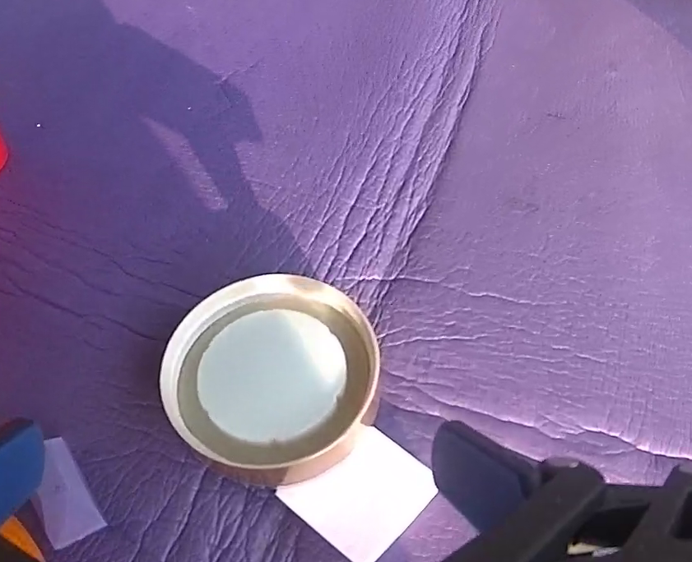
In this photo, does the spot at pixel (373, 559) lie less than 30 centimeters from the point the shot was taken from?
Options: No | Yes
Yes

